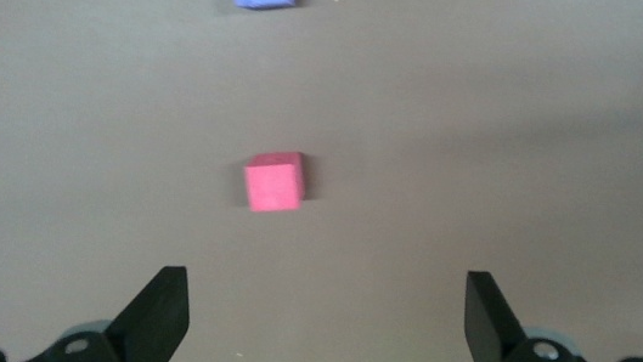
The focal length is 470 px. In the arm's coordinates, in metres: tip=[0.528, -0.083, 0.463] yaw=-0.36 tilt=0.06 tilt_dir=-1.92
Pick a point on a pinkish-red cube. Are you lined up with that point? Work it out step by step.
Pinkish-red cube: pixel (274, 174)
Going straight down, the gripper lands at: (349, 115)
Error right in the image ~ -0.094 m
Error up in the image ~ -0.064 m
Image right, in the arm's axes = (cos(yaw), sin(yaw)) = (cos(-0.36), sin(-0.36)) = (0.936, -0.352)
Image up, in the arm's axes = (-sin(yaw), cos(yaw)) = (0.352, 0.936)
Move = error right * image right + error up * image up = -0.094 * (0.936, -0.352) + (-0.064) * (0.352, 0.936) = (-0.111, -0.027) m
Goal = tip + move = (0.528, -0.083) + (-0.111, -0.027) = (0.417, -0.110) m
Distance to move = sqrt((-0.111)**2 + (-0.027)**2) = 0.114 m
Lined up (within 0.02 m)? 0.114 >= 0.02, so no
